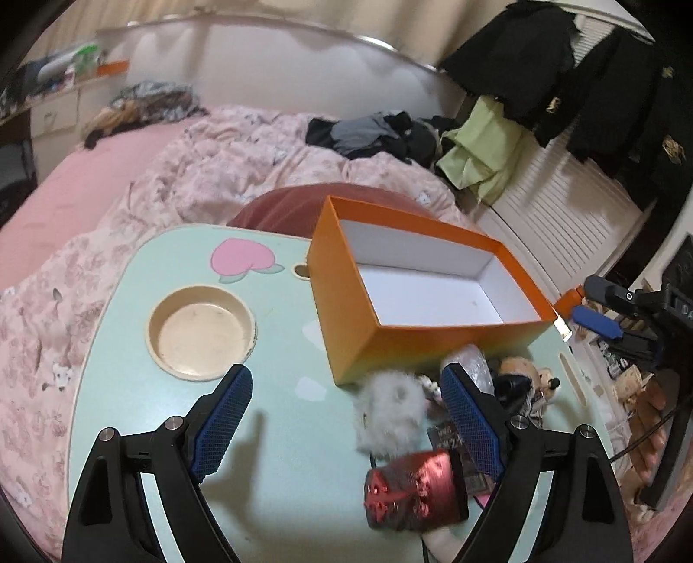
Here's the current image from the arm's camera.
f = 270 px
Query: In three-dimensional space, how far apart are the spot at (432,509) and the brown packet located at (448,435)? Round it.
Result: Approximately 7 cm
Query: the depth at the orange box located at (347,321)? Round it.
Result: Approximately 16 cm
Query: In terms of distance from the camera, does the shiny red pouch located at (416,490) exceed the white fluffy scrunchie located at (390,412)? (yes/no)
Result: No
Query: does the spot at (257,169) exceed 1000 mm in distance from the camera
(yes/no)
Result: No
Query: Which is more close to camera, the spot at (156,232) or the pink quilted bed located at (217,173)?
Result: The spot at (156,232)
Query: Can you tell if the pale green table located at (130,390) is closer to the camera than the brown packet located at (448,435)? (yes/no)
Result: Yes
